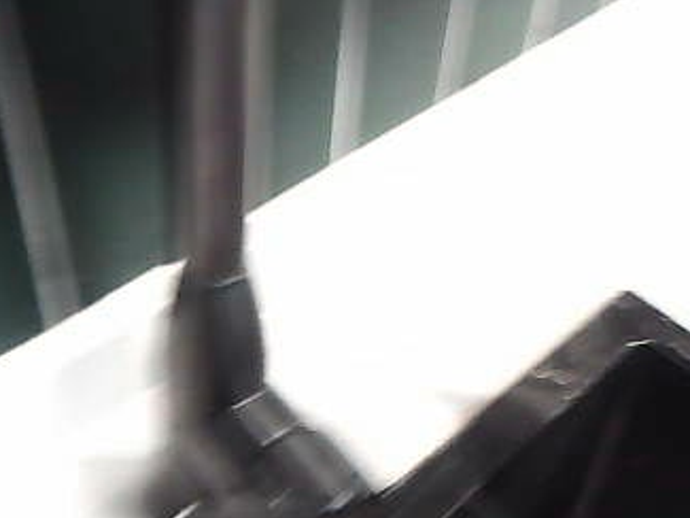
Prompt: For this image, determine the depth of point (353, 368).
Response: I'd say 45.7 cm.

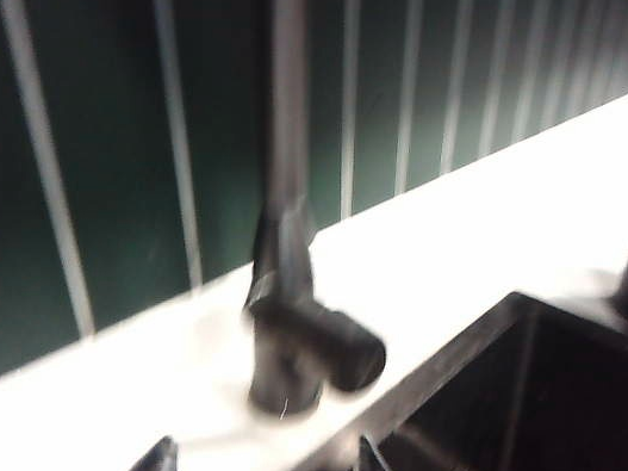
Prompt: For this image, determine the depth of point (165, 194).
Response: I'd say 33.5 cm.

